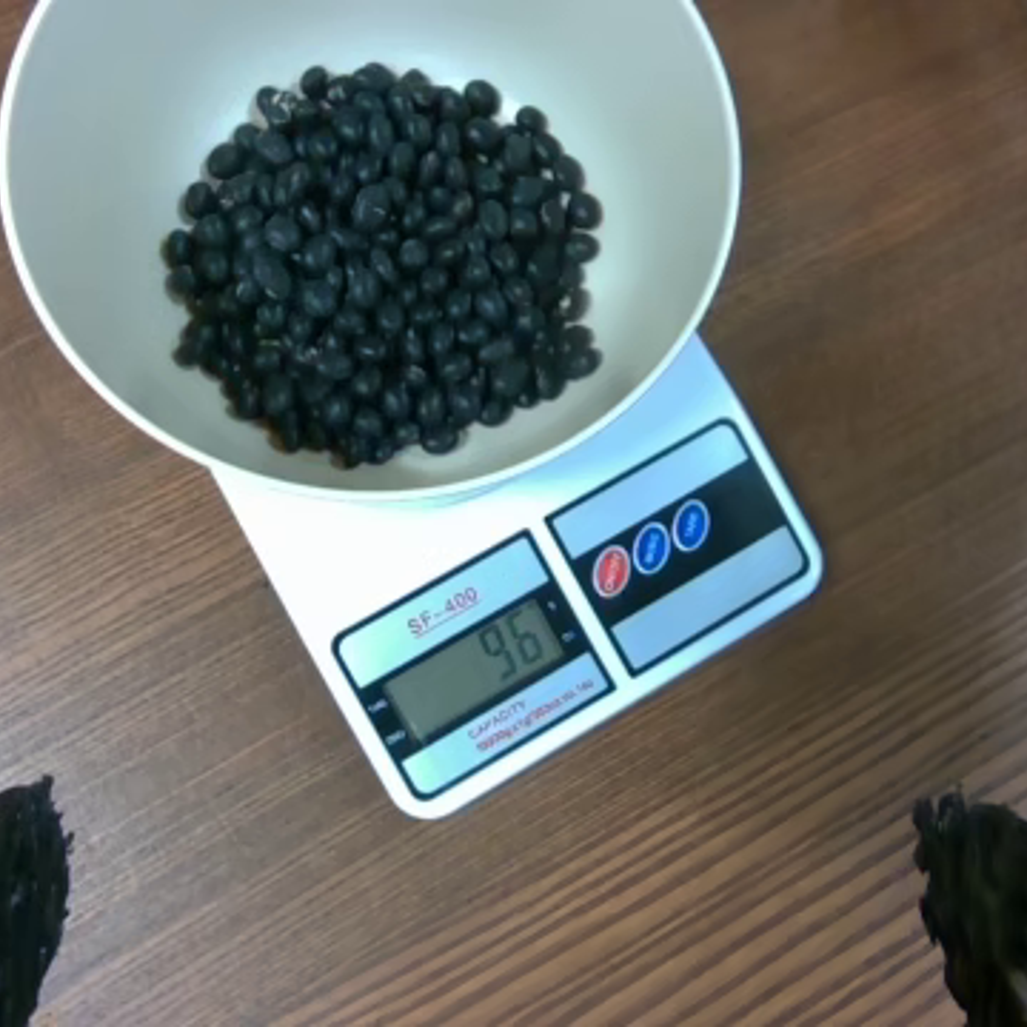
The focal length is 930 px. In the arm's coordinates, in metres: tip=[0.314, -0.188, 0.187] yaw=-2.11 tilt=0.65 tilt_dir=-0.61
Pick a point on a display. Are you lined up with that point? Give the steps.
Display: pixel (509, 651)
Going straight down, the gripper lands at: (479, 743)
Offset right in the image: about 0.008 m
Offset up in the image: about 0.027 m
Image right, in the arm's axes = (cos(yaw), sin(yaw)) = (cos(-2.11), sin(-2.11)) = (-0.513, -0.858)
Image up, in the arm's axes = (-sin(yaw), cos(yaw)) = (0.858, -0.513)
Move = offset right * image right + offset up * image up = 0.008 * (-0.513, -0.858) + 0.027 * (0.858, -0.513) = (0.019, -0.021) m
Target = tip + move = (0.314, -0.188) + (0.019, -0.021) = (0.333, -0.209) m
Length of the move = sqrt(0.019^2 + (-0.021)^2) = 0.028 m
Lined up (within 0.02 m)? 0.028 >= 0.02, so no
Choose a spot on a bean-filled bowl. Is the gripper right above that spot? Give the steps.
Bean-filled bowl: pixel (363, 346)
Going straight down, the gripper lands at: (479, 743)
Offset right in the image: about -0.034 m
Offset up in the image: about 0.108 m
Image right, in the arm's axes = (cos(yaw), sin(yaw)) = (cos(-2.11), sin(-2.11)) = (-0.513, -0.858)
Image up, in the arm's axes = (-sin(yaw), cos(yaw)) = (0.858, -0.513)
Move = offset right * image right + offset up * image up = -0.034 * (-0.513, -0.858) + 0.108 * (0.858, -0.513) = (0.110, -0.026) m
Target = tip + move = (0.314, -0.188) + (0.110, -0.026) = (0.424, -0.214) m
Length of the move = sqrt(0.110^2 + (-0.026)^2) = 0.113 m
Lined up (within 0.02 m)? 0.113 >= 0.02, so no
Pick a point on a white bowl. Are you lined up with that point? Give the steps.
White bowl: pixel (135, 75)
Going straight down, the gripper lands at: (479, 743)
Offset right in the image: about -0.095 m
Offset up in the image: about 0.172 m
Image right, in the arm's axes = (cos(yaw), sin(yaw)) = (cos(-2.11), sin(-2.11)) = (-0.513, -0.858)
Image up, in the arm's axes = (-sin(yaw), cos(yaw)) = (0.858, -0.513)
Move = offset right * image right + offset up * image up = -0.095 * (-0.513, -0.858) + 0.172 * (0.858, -0.513) = (0.196, -0.007) m
Target = tip + move = (0.314, -0.188) + (0.196, -0.007) = (0.510, -0.195) m
Length of the move = sqrt(0.196^2 + (-0.007)^2) = 0.196 m
Lined up (within 0.02 m)? 0.196 >= 0.02, so no
